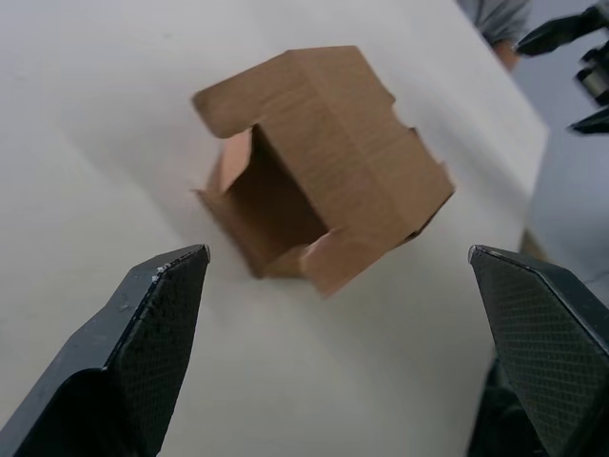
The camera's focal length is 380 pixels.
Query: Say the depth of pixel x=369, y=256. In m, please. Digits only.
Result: 0.160
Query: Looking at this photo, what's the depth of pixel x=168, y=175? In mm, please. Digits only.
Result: 173
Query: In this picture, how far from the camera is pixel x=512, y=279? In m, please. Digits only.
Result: 0.082
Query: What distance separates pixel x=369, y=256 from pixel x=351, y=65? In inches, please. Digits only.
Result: 4.1
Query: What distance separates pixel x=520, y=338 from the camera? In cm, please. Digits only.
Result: 7.8
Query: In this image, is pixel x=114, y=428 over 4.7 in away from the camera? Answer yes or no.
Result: No.
